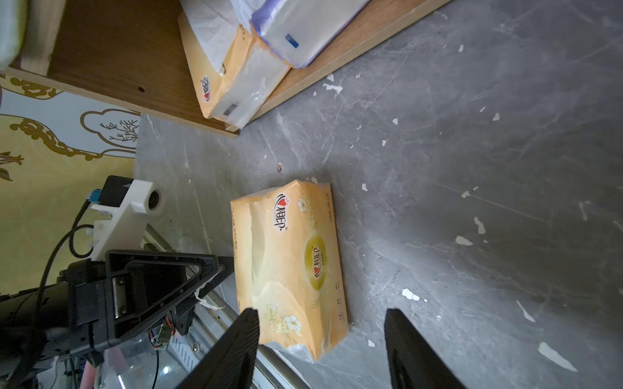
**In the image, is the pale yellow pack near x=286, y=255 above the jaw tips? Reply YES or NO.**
YES

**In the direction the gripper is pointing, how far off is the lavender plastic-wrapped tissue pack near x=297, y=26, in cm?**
~13.6 centimetres

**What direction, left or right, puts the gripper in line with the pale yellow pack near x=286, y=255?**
left

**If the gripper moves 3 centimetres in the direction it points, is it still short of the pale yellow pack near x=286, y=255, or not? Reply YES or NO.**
YES

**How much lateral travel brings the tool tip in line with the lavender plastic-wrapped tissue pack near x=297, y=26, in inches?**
left by 0.7 inches

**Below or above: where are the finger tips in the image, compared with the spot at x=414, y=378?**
above

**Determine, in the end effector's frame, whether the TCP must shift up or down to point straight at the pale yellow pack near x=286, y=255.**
down

